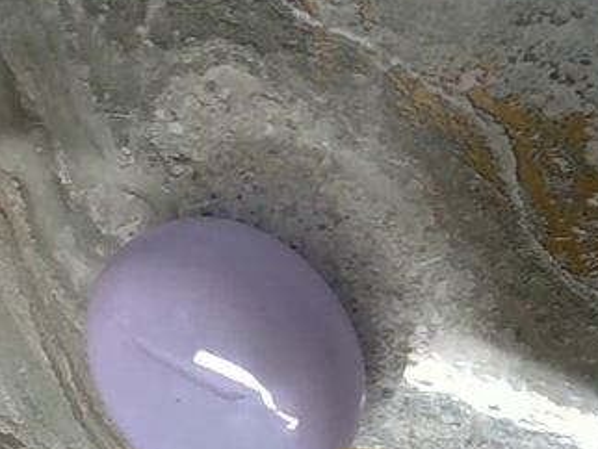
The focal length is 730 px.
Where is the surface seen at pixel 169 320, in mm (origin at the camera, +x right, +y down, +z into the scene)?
(-19, 14, 106)

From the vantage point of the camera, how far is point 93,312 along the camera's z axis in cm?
11.8

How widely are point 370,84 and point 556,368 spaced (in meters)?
0.047

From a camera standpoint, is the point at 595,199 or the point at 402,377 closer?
the point at 595,199

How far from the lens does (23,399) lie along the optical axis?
0.174 meters

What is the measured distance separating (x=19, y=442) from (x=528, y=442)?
131mm

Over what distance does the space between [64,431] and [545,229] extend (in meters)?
0.125

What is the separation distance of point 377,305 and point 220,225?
0.090ft

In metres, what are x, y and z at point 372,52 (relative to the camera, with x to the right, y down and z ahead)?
(0.010, -0.023, 0.099)

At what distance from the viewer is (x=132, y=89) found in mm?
122

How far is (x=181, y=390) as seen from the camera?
108 millimetres

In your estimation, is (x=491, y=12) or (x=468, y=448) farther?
(x=468, y=448)

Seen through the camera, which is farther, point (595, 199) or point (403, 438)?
point (403, 438)

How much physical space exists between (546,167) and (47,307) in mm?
109

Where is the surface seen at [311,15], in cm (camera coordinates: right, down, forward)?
(0.2, -2.9, 10.2)

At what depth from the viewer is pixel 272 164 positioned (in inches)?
4.47

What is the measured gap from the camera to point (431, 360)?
0.112m

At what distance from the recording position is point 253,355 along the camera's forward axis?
101mm

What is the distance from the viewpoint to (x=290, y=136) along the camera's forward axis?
11.0 centimetres

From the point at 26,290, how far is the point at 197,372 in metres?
0.070

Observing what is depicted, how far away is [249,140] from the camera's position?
0.114 m
